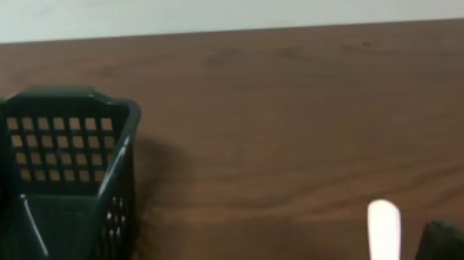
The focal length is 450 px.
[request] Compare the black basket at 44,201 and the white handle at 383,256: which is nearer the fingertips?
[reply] The white handle.
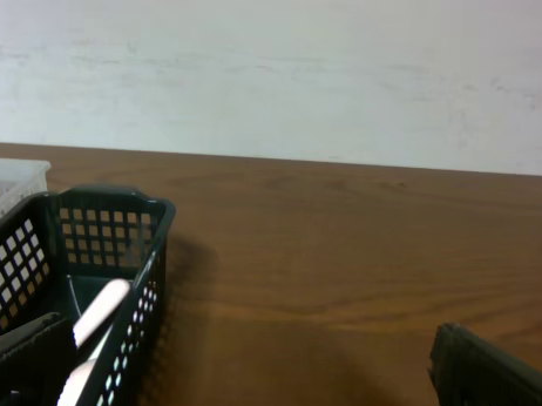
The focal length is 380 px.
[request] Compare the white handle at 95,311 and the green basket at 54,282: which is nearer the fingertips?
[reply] The white handle.
